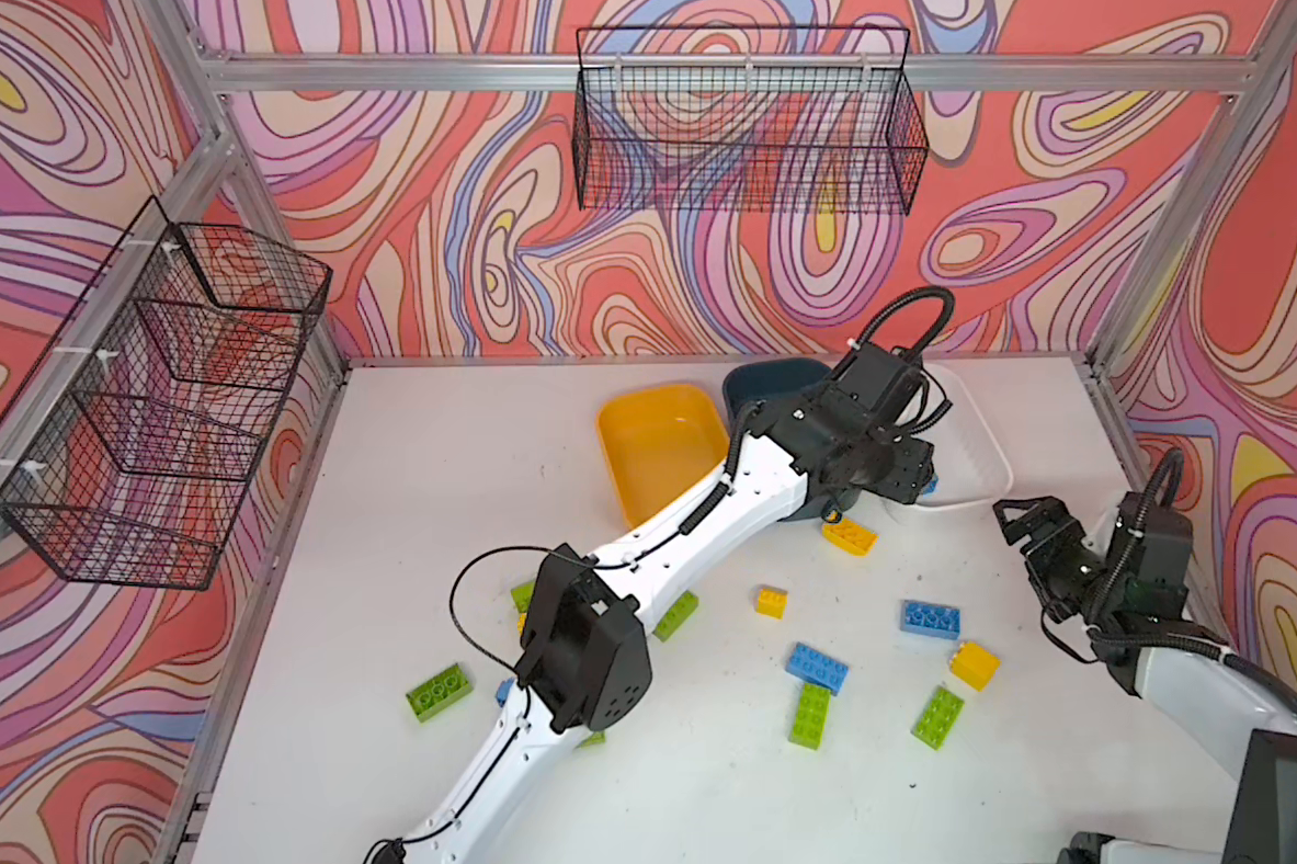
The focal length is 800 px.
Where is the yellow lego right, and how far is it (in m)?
(973, 663), 0.909 m
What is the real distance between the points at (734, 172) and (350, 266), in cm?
56.2
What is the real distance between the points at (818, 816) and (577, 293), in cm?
77.0
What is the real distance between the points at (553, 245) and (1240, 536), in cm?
96.2
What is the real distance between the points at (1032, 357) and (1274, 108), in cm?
45.2
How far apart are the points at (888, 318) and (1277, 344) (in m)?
0.55
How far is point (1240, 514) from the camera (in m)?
0.98
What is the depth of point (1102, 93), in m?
0.99
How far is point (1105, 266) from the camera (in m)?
1.18
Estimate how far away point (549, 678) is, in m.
0.61
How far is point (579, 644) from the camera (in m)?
0.60
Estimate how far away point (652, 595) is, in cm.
57.4
